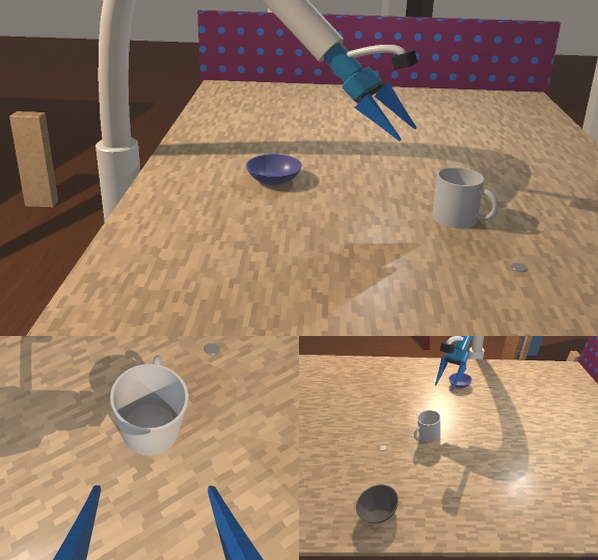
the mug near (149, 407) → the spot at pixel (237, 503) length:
173 mm
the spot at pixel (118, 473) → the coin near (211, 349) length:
250 mm
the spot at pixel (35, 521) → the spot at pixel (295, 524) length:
314 mm
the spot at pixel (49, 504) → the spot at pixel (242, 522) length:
239 mm
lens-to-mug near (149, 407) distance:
290 mm
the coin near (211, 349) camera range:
326 mm
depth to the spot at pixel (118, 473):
262 mm
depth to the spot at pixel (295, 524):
238 mm
